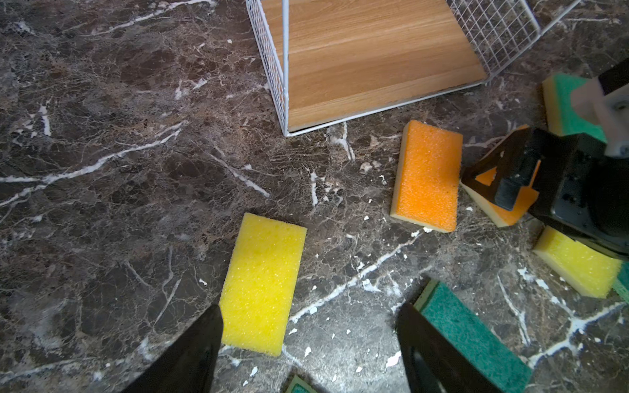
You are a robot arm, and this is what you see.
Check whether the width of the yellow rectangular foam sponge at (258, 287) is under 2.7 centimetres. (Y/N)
N

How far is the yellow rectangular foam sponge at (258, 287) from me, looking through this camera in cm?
21.6

